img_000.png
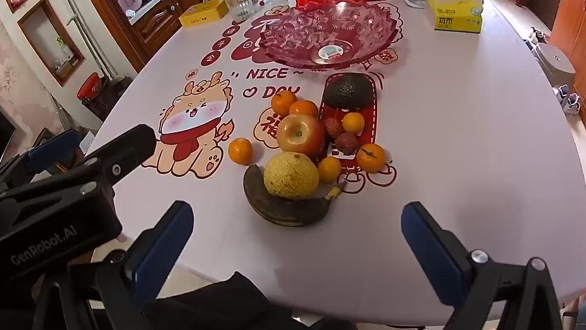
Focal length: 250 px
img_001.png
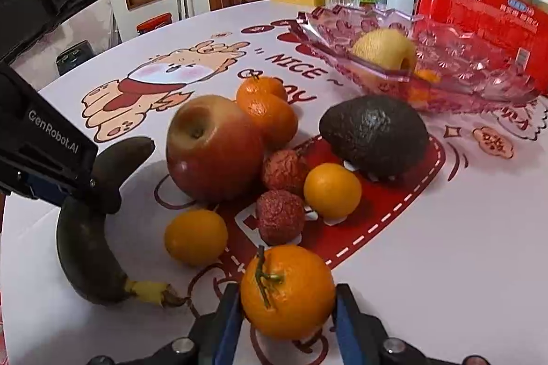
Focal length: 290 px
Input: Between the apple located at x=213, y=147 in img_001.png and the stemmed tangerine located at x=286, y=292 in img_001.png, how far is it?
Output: 9.2 cm
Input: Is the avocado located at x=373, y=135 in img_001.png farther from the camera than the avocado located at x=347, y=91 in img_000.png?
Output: No
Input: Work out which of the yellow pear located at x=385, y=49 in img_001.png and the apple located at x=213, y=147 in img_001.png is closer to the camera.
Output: The apple
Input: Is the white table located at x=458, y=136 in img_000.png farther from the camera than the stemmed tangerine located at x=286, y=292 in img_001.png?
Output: Yes
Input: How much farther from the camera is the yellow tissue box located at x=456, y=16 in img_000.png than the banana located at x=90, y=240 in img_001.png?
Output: 30.8 cm
